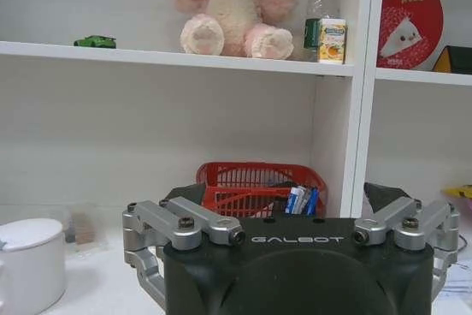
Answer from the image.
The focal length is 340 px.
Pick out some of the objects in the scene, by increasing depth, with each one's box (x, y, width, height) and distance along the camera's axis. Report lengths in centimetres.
- white mug: [0, 218, 66, 97]; 41.3 cm
- green toy car: [74, 35, 42, 14]; 55.2 cm
- yellow and white carton: [318, 18, 28, 46]; 57.6 cm
- red plastic basket: [197, 163, 130, 54]; 59.4 cm

